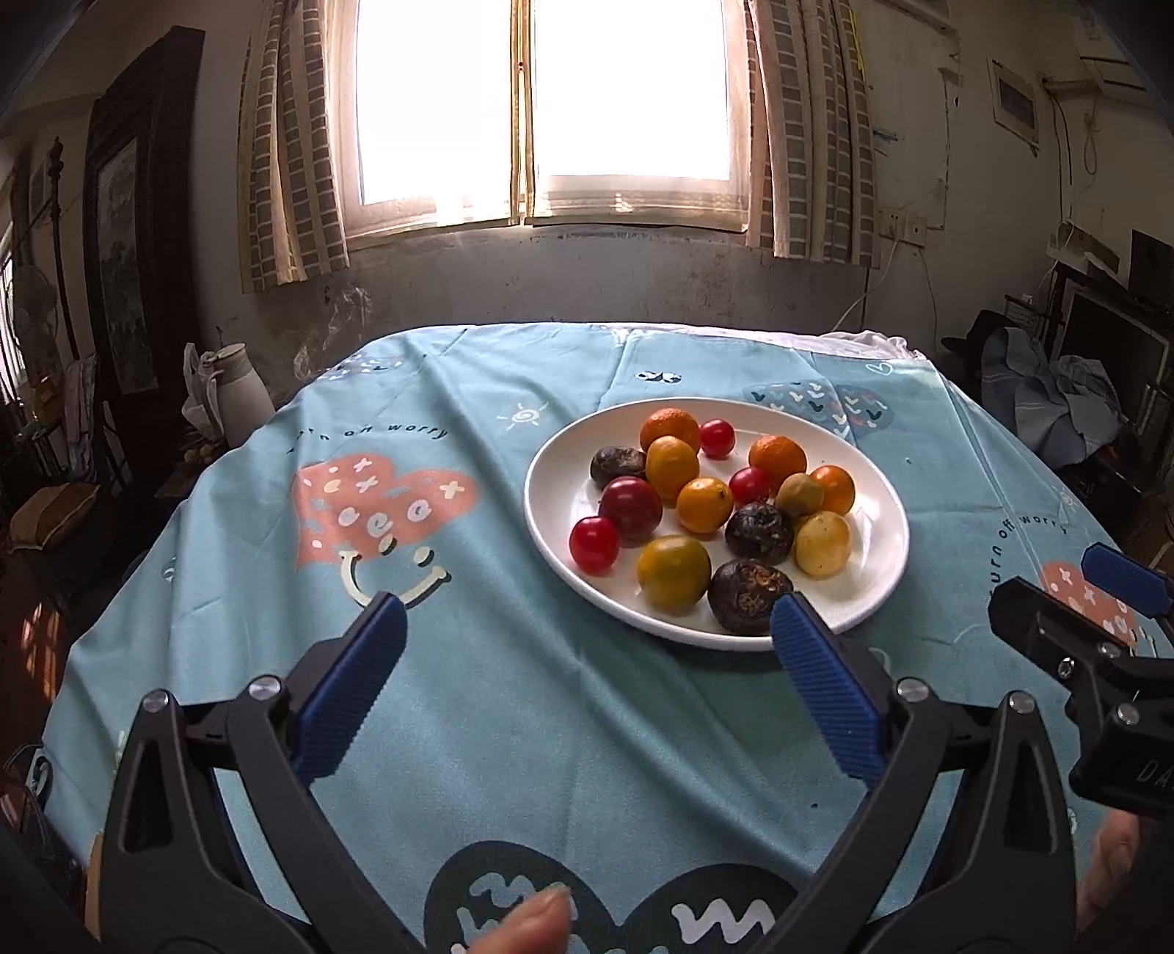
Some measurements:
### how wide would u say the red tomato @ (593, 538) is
1.1 inches

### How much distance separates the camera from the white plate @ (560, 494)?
11.9 inches

